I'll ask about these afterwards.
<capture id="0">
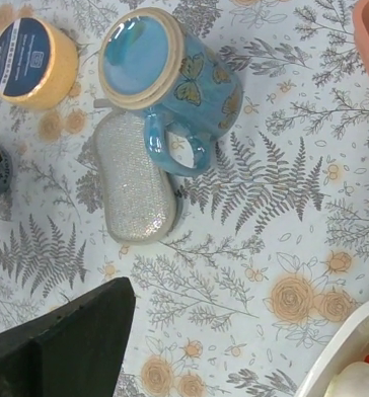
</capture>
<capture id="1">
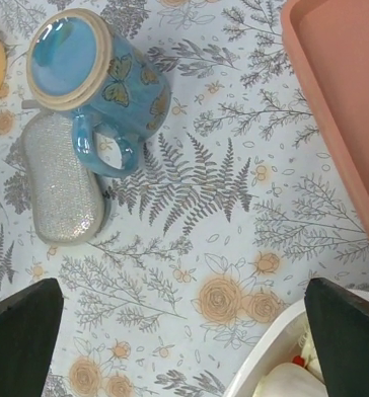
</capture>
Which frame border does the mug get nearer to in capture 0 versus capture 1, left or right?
Right.
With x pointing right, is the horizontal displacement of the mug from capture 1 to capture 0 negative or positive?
Positive.
